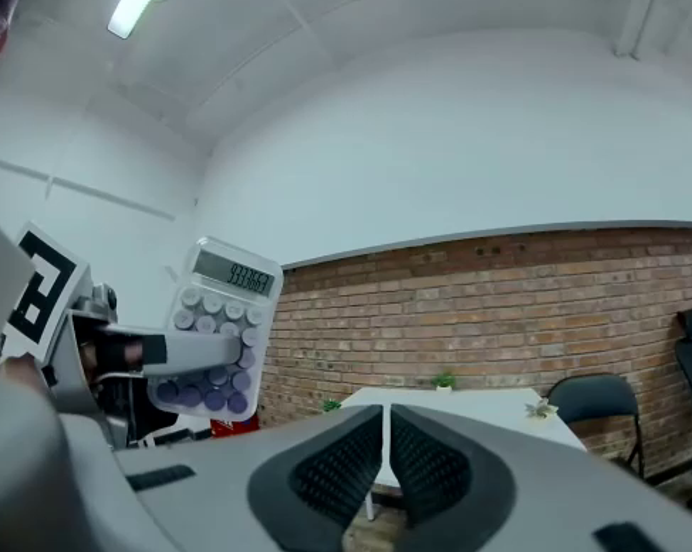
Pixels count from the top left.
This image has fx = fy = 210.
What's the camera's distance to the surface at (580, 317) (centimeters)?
54.9 cm, roughly.
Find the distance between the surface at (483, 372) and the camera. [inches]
That's 28.4 in.
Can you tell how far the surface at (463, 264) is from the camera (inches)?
33.6 in or so.
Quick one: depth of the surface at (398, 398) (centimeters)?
Roughly 79.8 cm.
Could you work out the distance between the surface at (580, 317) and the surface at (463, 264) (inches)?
Looks like 22.3 in.
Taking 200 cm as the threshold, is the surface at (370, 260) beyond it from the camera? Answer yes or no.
no
